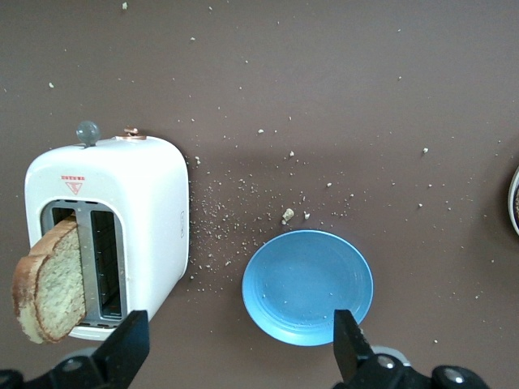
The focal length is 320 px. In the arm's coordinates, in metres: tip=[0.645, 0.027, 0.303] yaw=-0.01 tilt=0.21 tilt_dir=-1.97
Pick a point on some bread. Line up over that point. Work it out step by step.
Bread: at (47, 279)
Where the gripper would land: (271, 181)
Error right in the image ≈ -0.196 m
Error up in the image ≈ -0.042 m
Image right, in the arm's axes = (cos(yaw), sin(yaw)) = (cos(-0.01), sin(-0.01)) = (1.000, -0.010)
Image up, in the arm's axes = (-sin(yaw), cos(yaw)) = (0.010, 1.000)
Move = error right × image right + error up × image up = -0.196 × (1.000, -0.010) + (-0.042) × (0.010, 1.000) = (-0.196, -0.040) m
Goal = tip + move = (0.645, 0.027) + (-0.196, -0.040) = (0.449, -0.013) m
Length of the move = √((-0.196)² + (-0.040)²) = 0.200 m
Lined up to begin with (within 0.02 m)? 0.200 ≥ 0.02, so no
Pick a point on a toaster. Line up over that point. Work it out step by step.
Toaster: at (123, 184)
Where the gripper would land: (271, 181)
Error right in the image ≈ -0.137 m
Error up in the image ≈ 0.036 m
Image right, in the arm's axes = (cos(yaw), sin(yaw)) = (cos(-0.01), sin(-0.01)) = (1.000, -0.010)
Image up, in the arm's axes = (-sin(yaw), cos(yaw)) = (0.010, 1.000)
Move = error right × image right + error up × image up = -0.137 × (1.000, -0.010) + 0.036 × (0.010, 1.000) = (-0.137, 0.037) m
Goal = tip + move = (0.645, 0.027) + (-0.137, 0.037) = (0.508, 0.064) m
Length of the move = √((-0.137)² + 0.037²) = 0.142 m
Lined up to begin with (within 0.02 m)? 0.142 ≥ 0.02, so no
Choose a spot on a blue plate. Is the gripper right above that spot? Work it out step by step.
Blue plate: at (306, 275)
Where the gripper would land: (271, 181)
Error right in the image ≈ 0.054 m
Error up in the image ≈ -0.148 m
Image right, in the arm's axes = (cos(yaw), sin(yaw)) = (cos(-0.01), sin(-0.01)) = (1.000, -0.010)
Image up, in the arm's axes = (-sin(yaw), cos(yaw)) = (0.010, 1.000)
Move = error right × image right + error up × image up = 0.054 × (1.000, -0.010) + (-0.148) × (0.010, 1.000) = (0.053, -0.149) m
Goal = tip + move = (0.645, 0.027) + (0.053, -0.149) = (0.698, -0.122) m
Length of the move = √(0.053² + (-0.149)²) = 0.158 m
Lined up (within 0.02 m)? 0.158 ≥ 0.02, so no
